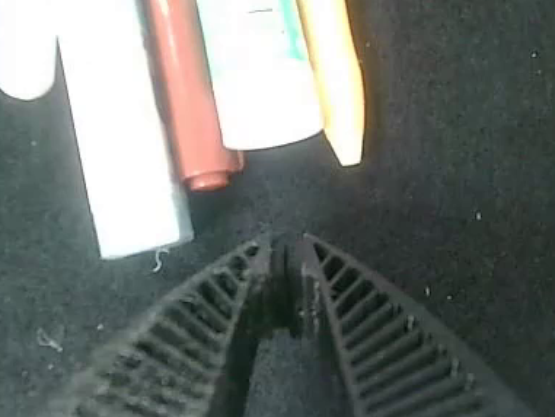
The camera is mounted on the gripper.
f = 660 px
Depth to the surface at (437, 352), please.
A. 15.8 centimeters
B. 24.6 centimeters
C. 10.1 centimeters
C

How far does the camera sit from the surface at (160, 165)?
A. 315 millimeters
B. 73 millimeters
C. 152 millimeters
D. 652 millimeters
C

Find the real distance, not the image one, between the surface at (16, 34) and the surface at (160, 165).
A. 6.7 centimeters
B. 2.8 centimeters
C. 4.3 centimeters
C

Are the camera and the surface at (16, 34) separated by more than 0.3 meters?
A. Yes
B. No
B

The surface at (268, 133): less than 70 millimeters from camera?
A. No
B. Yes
A

